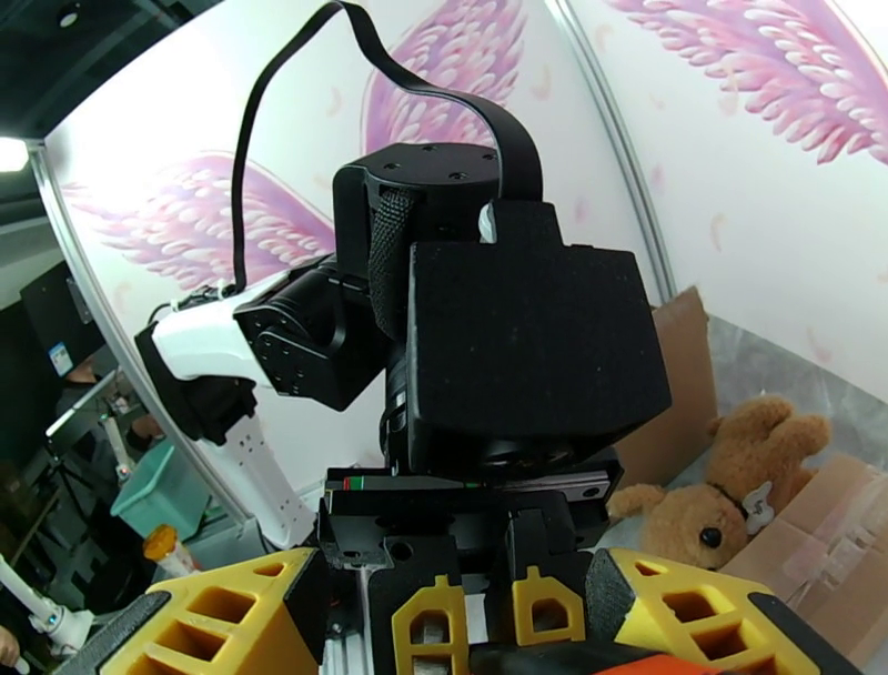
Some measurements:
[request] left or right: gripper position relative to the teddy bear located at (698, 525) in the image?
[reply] left
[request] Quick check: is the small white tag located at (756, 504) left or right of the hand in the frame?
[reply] right
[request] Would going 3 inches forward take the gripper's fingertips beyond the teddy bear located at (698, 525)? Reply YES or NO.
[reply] NO
